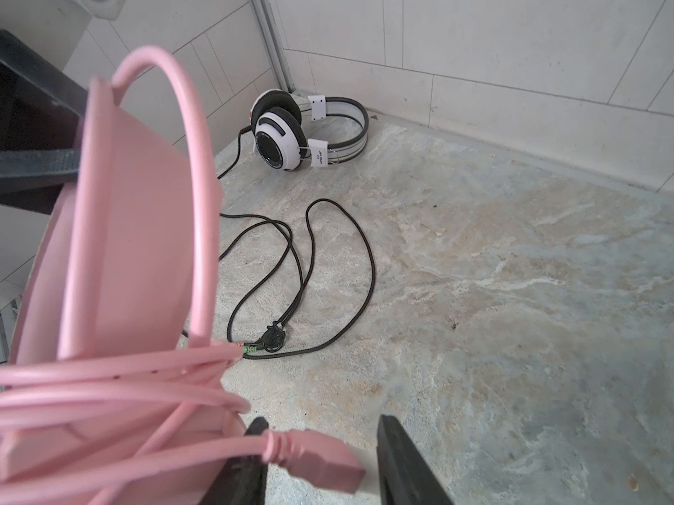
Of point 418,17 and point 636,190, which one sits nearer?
point 636,190

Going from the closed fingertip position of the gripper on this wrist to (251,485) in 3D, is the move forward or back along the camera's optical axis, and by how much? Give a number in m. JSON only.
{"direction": "back", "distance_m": 0.025}

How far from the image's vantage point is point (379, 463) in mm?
88

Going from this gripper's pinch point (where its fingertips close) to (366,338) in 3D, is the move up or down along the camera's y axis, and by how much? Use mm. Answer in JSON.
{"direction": "down", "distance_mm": 46}

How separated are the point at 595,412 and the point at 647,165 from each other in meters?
0.314

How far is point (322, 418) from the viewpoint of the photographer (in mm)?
309

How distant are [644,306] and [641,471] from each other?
0.500 ft

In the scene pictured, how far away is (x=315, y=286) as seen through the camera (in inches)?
15.92

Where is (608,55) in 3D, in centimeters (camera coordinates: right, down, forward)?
(30.8, -20.9, 35.8)

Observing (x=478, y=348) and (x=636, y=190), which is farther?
(x=636, y=190)

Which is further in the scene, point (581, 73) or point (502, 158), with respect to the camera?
point (502, 158)

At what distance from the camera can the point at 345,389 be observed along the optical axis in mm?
322

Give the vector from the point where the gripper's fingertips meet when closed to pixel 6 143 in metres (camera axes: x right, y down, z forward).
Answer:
(-0.134, -0.100, 0.026)

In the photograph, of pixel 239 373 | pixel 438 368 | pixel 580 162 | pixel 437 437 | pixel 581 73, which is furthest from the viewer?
pixel 580 162

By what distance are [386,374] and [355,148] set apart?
361 millimetres

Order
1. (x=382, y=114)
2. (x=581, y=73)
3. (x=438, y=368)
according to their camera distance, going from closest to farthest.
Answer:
(x=438, y=368), (x=581, y=73), (x=382, y=114)

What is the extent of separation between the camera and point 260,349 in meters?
0.363

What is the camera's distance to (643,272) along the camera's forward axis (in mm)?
333

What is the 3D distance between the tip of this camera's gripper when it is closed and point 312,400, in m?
0.256

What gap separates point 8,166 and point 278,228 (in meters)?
0.371

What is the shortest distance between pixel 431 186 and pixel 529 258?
0.553ft

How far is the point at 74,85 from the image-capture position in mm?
116

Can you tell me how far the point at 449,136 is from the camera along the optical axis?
51.8 centimetres

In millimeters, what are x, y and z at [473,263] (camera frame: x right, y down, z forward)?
(175, 16, 376)

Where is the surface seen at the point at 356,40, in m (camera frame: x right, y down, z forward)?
(0.034, -0.369, 0.561)

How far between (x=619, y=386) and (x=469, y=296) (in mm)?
149

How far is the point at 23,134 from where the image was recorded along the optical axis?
0.123 meters
